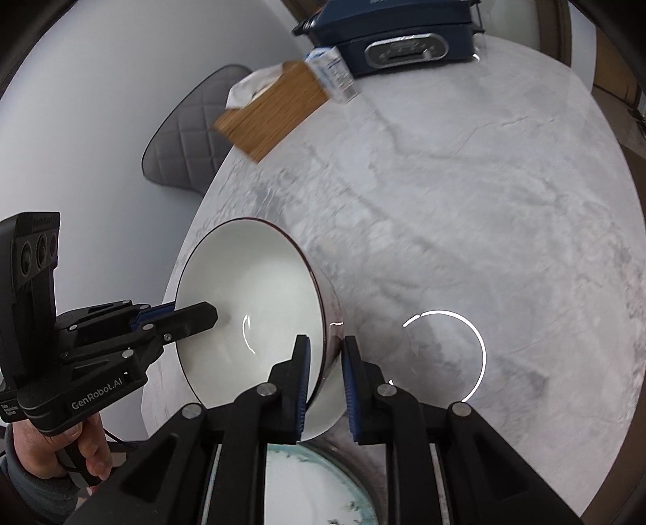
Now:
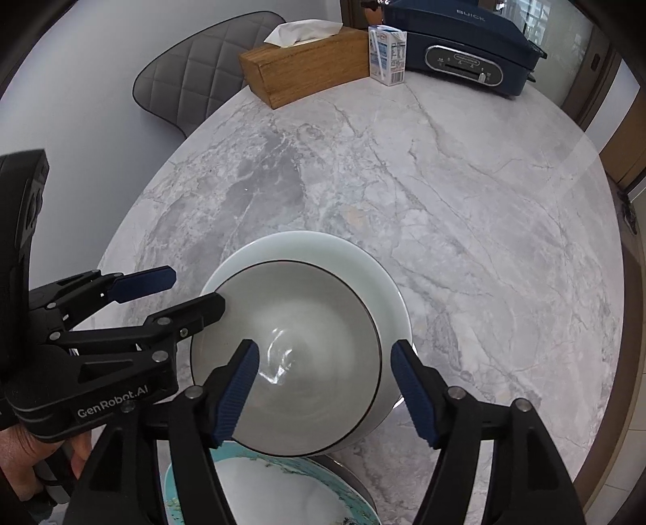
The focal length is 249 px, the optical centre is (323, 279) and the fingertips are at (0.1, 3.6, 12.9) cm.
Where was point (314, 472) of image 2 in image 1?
[316, 459]
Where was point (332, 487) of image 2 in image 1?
[331, 470]
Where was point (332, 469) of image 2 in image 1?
[332, 455]
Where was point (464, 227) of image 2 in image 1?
[428, 223]
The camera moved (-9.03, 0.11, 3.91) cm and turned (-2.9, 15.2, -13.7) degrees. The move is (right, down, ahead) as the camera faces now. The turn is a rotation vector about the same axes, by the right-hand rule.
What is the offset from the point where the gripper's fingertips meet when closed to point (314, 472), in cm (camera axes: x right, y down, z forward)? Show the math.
Same point in image 1: (316, 459)
Lens distortion: too large to triangulate
Depth ≈ 15.2 cm
Right of the camera ≈ -0.7 cm
Down from the camera ≈ 15.2 cm
Offset = (right, down, depth) - fingertips = (-0.7, 15.2, 15.2) - (0.1, 3.6, 12.9) = (-0.8, 11.6, 2.3) cm
Would the fingertips close on that exact spot? no
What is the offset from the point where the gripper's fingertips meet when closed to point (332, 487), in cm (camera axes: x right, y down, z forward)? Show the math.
Same point in image 1: (331, 470)
Lens distortion: too large to triangulate
Depth ≈ 14.8 cm
Right of the camera ≈ 0.7 cm
Down from the camera ≈ 16.7 cm
Offset = (right, down, depth) - fingertips = (0.7, 16.7, 14.8) - (0.1, 3.6, 12.9) = (0.6, 13.1, 1.9) cm
Would the fingertips close on that exact spot? no
